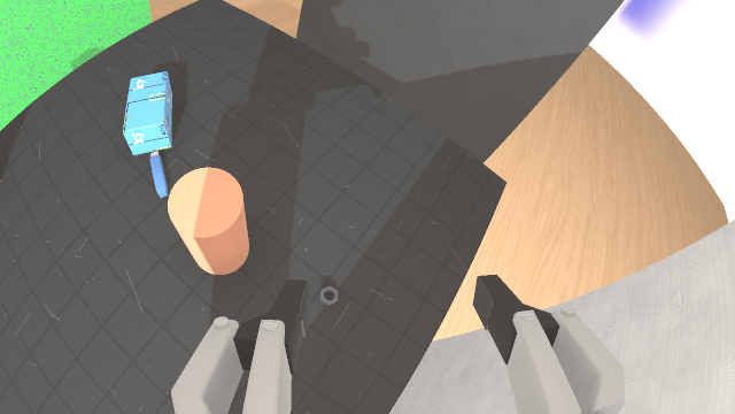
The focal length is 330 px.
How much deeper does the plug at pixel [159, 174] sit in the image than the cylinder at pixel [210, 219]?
7.1 centimetres.
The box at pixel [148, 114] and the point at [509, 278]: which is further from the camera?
The point at [509, 278].
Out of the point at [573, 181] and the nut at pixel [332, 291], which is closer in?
The nut at pixel [332, 291].
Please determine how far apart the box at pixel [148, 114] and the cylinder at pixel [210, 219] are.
15.1 centimetres.
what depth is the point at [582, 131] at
186.8 centimetres.
